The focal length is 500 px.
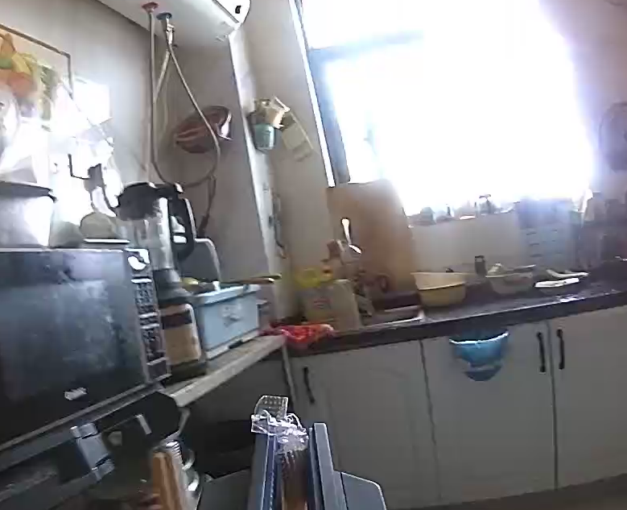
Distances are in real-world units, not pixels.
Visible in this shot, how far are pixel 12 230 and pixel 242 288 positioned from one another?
0.85 meters

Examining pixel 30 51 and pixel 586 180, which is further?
pixel 586 180

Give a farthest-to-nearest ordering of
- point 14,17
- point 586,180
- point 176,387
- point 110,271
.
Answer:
point 586,180, point 14,17, point 176,387, point 110,271

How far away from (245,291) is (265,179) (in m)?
0.73

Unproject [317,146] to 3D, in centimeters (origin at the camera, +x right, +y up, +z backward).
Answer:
(2.0, 48.3, -216.1)

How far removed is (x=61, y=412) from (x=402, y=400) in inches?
44.04

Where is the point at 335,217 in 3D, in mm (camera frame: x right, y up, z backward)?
(93, 162, -2113)

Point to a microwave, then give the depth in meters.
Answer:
(46, 335), 0.633 meters

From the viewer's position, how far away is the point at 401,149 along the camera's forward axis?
2154mm

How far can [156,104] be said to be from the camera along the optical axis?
1.59m

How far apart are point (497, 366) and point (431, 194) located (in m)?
0.94

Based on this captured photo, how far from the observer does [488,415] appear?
4.711 feet

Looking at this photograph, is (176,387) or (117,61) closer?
(176,387)

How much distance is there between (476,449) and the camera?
4.752ft

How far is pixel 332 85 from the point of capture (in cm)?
225.7

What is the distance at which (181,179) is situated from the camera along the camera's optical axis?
6.024ft

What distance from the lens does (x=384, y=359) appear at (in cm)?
151.7

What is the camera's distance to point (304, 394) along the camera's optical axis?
156.8cm
